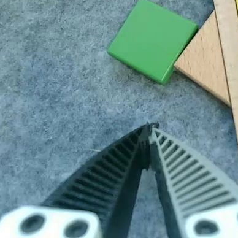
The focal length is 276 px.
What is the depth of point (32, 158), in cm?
16.3
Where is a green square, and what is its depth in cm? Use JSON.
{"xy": [152, 38], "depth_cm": 14.5}
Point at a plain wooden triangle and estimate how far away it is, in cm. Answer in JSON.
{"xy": [205, 61], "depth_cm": 13.7}
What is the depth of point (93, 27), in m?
0.17
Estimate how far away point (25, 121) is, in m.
0.17
